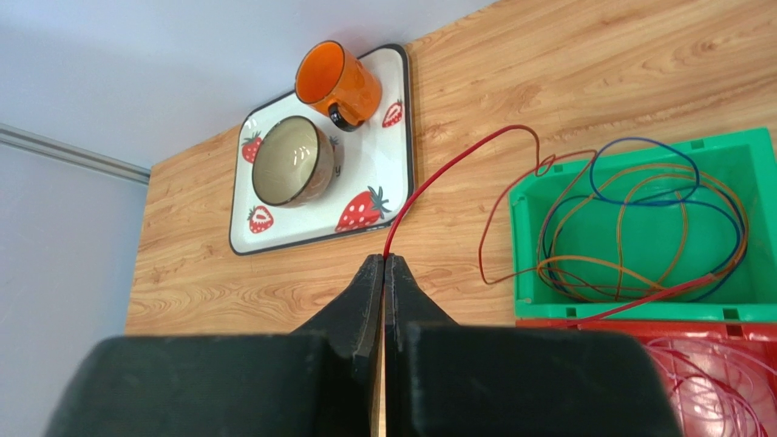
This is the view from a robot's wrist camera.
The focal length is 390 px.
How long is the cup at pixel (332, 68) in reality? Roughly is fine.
Roughly 0.12 m at its longest.

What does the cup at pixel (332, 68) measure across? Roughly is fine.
Probably around 0.08 m.

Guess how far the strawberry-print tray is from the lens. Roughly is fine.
I'd say 0.52 m.

